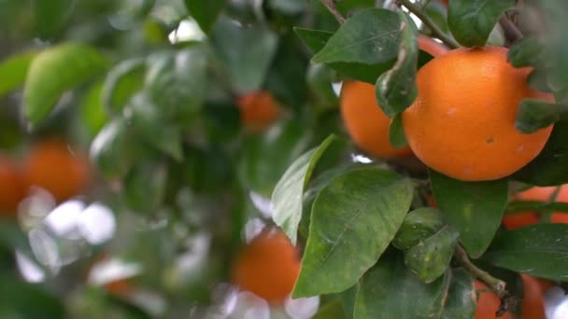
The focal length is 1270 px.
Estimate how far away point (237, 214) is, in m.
1.112
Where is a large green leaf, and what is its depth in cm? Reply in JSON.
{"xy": [351, 228], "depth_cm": 66.1}
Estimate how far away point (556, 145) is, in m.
0.696
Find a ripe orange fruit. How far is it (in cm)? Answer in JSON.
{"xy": [472, 115], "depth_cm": 65.1}
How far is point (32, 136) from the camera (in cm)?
140.7
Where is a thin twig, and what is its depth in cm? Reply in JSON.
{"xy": [484, 278], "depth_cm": 68.7}
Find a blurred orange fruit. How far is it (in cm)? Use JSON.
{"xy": [267, 267], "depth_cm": 111.5}
